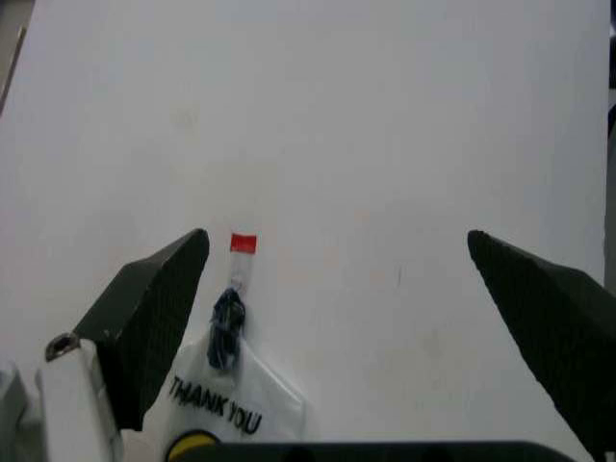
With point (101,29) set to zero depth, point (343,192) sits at -26 cm.
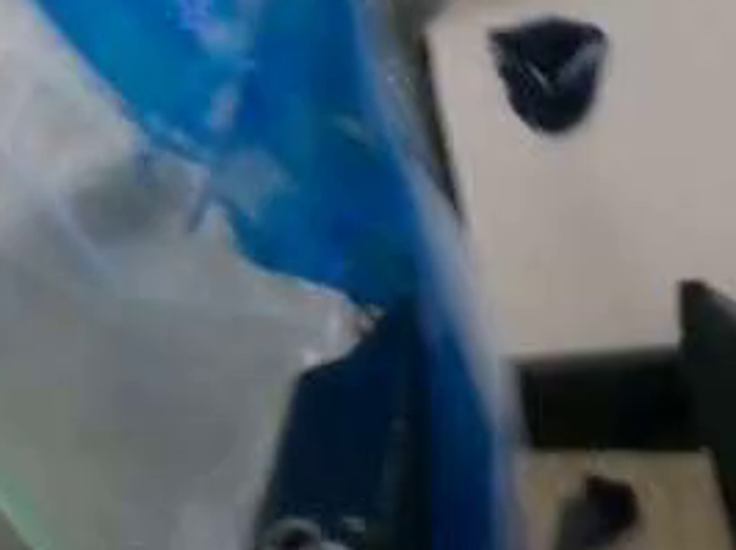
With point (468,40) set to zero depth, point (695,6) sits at -8 cm.
